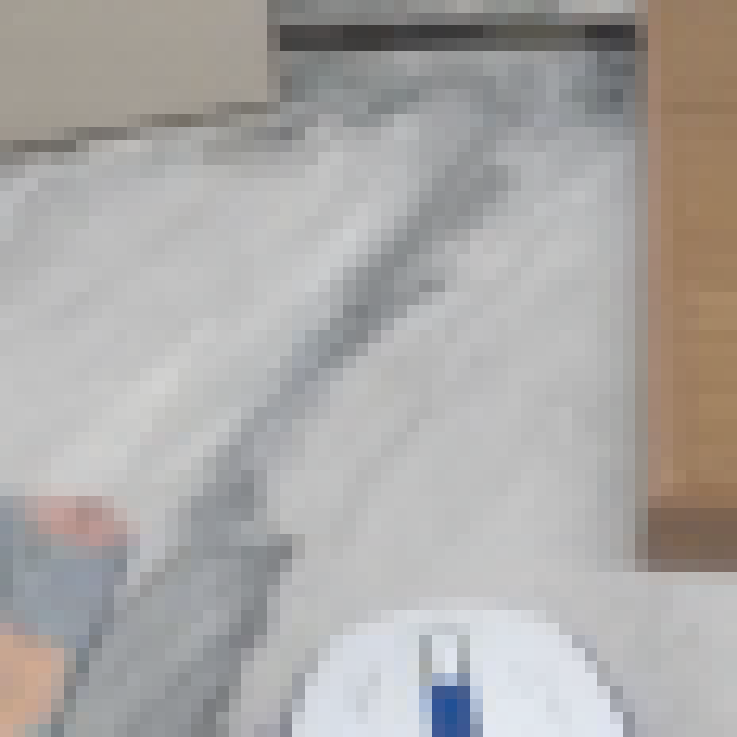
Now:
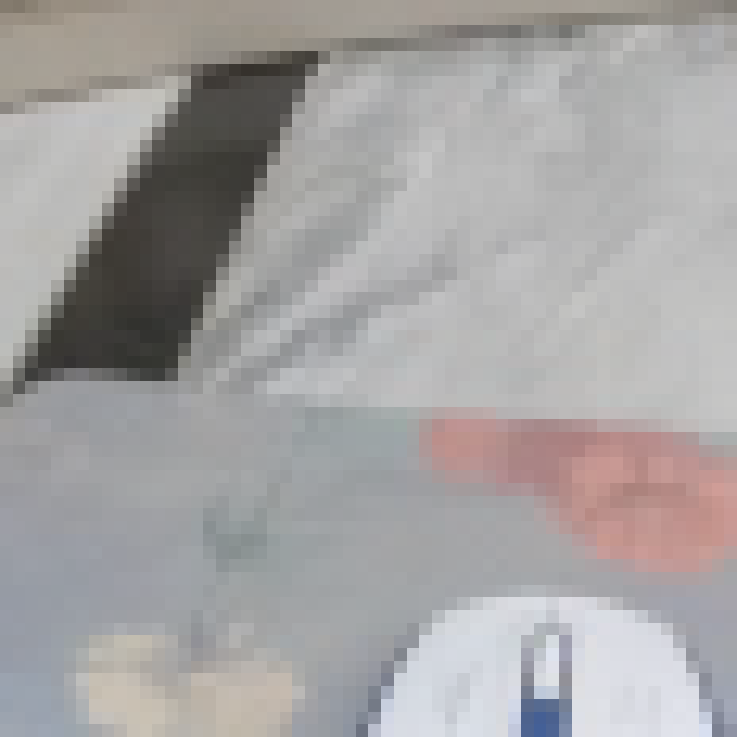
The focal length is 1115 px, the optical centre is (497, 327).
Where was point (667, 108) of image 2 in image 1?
[97, 209]
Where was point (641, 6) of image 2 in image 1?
[135, 118]
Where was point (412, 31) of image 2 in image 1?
out of view
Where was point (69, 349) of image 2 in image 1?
out of view
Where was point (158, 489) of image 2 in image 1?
out of view
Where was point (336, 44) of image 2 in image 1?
out of view
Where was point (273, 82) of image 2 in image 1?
out of view
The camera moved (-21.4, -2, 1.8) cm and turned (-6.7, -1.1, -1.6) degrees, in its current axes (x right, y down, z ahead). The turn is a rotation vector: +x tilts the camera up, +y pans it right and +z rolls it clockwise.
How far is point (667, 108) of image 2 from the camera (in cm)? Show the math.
In image 1: (97, 209)
Lens distortion: too large to triangulate
Depth ~ 40.3 cm
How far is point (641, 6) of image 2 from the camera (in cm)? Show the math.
In image 1: (135, 118)
Lens distortion: too large to triangulate
Depth ~ 45.4 cm
